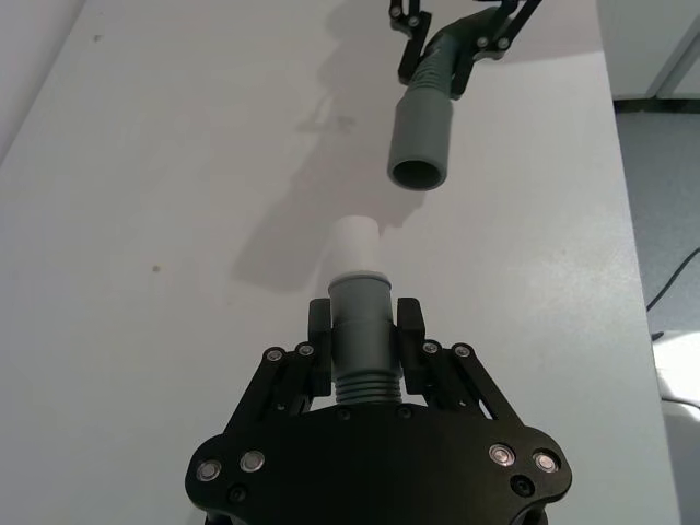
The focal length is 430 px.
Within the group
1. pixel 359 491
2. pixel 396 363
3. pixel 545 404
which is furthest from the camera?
pixel 545 404

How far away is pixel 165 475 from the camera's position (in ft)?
0.72

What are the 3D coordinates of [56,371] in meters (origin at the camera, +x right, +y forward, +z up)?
(-0.167, 0.243, -0.061)

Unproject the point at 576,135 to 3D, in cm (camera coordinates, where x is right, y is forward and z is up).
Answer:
(16.4, 30.6, 9.3)

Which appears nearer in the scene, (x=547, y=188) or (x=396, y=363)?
(x=396, y=363)

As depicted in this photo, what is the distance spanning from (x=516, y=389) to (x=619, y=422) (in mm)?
57

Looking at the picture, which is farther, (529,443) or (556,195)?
(556,195)

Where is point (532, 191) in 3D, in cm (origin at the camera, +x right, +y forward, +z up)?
(12.4, 29.0, 4.9)

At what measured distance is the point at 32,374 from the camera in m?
0.24

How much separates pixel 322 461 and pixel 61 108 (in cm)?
38.6

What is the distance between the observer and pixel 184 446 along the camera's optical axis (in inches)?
8.90

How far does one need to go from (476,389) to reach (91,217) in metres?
0.28

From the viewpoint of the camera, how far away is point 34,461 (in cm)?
21.9

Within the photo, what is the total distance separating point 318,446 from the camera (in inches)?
3.97

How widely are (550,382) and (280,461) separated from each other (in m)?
0.20

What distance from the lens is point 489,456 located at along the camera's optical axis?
0.10 meters

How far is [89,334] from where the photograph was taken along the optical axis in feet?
0.84

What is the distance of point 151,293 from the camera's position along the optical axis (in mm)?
271

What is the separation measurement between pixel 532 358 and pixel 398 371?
13.8 cm

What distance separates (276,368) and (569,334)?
0.647 feet

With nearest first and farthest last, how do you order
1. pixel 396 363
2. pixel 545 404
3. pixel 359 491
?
1. pixel 359 491
2. pixel 396 363
3. pixel 545 404

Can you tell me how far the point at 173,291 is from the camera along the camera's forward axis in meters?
0.27
